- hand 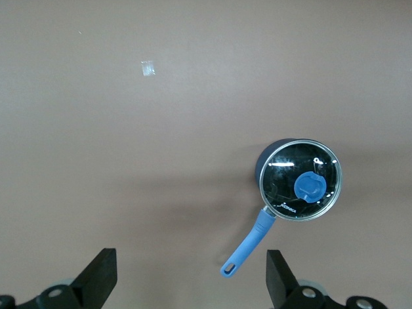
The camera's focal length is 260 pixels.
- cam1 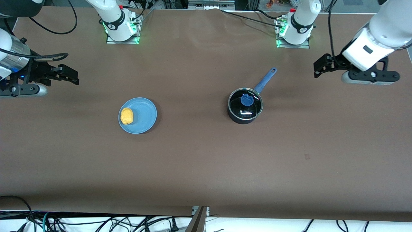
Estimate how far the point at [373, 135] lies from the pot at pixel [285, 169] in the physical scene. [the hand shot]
approximately 0.257 m
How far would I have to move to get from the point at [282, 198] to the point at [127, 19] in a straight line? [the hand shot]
approximately 0.500 m
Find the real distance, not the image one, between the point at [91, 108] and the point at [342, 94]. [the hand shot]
approximately 0.567 m
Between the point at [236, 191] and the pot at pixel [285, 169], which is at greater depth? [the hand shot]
the point at [236, 191]
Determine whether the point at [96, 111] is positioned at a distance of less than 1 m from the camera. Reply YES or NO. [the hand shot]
YES
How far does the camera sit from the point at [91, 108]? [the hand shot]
approximately 0.569 m
